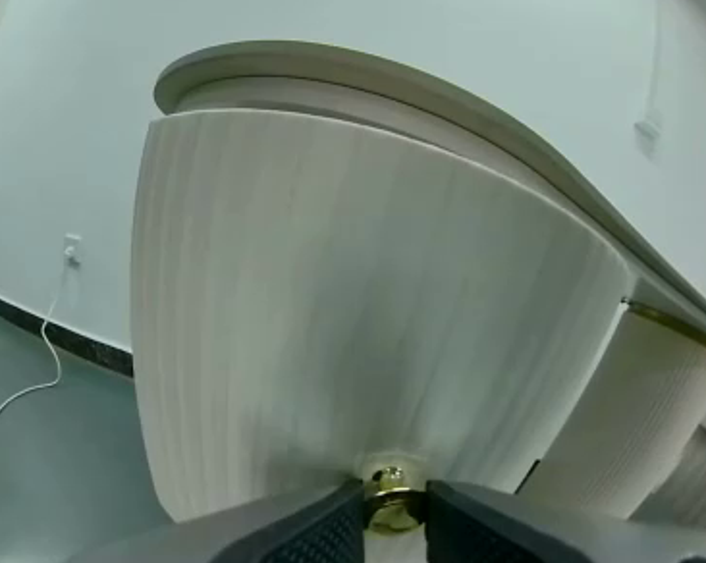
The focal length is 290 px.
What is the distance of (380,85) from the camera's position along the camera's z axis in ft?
0.46

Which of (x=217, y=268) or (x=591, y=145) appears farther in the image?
(x=591, y=145)

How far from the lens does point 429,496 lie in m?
0.08

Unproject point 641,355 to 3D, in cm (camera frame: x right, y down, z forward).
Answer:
(59.0, 12.6, 40.9)

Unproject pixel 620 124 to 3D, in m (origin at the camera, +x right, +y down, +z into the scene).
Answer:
(0.806, -0.551, 0.664)

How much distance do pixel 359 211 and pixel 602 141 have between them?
1044mm

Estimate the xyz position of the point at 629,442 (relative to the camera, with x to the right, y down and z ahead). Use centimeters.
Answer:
(58.2, 31.8, 38.1)

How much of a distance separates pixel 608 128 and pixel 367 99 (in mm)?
1011

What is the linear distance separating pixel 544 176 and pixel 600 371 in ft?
2.07

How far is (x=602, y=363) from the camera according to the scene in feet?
1.68

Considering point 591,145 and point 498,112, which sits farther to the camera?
point 591,145

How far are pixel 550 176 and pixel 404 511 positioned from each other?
0.676 ft

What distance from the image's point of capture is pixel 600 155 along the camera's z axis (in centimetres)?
68.9

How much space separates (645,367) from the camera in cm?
39.7

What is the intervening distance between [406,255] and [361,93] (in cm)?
10.6

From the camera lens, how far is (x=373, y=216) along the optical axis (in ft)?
0.31

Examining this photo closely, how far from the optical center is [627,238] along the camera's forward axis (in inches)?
7.68

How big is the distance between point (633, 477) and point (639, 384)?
0.721 ft

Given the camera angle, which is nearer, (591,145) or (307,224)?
(307,224)

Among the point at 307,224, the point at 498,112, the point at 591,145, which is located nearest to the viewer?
the point at 307,224

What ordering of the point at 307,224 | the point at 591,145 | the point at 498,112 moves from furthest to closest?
1. the point at 591,145
2. the point at 498,112
3. the point at 307,224

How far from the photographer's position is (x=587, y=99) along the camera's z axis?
0.67m

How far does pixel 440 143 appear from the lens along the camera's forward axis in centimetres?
15.8
